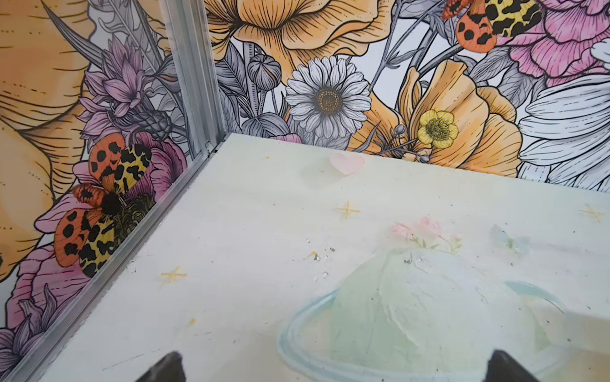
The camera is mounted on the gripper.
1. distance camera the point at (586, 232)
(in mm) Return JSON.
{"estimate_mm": 342}
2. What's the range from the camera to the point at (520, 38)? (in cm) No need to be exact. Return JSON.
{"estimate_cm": 34}
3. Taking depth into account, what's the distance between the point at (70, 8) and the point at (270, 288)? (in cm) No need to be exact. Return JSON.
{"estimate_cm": 29}
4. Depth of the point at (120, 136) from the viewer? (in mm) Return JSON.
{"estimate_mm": 362}
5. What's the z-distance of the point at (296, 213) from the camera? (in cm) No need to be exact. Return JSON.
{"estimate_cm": 37}
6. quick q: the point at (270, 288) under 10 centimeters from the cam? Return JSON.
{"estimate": false}
